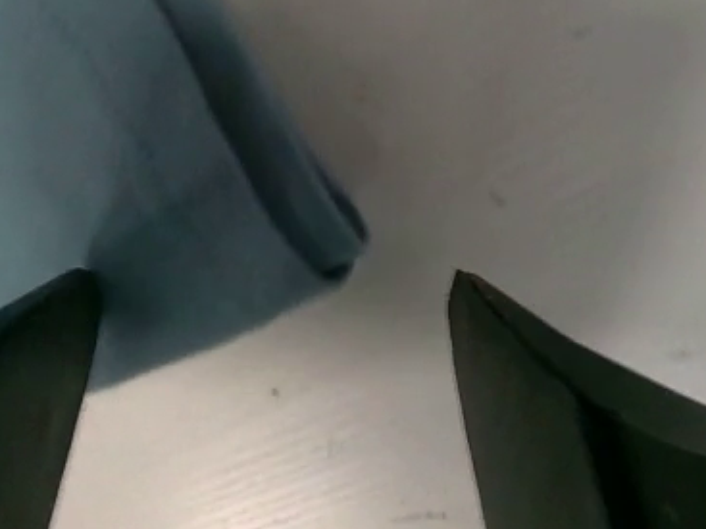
The distance from the camera to the spot at [668, 25] is 13cm.
Out of the spot at [193, 16] and the spot at [262, 289], the one further from the camera is the spot at [262, 289].
The camera's distance to the spot at [574, 370] comes out to 10cm.
Looking at the spot at [458, 449] and the spot at [562, 495], the camera sits closer to the spot at [562, 495].
The depth at the spot at [2, 441] is 10cm.
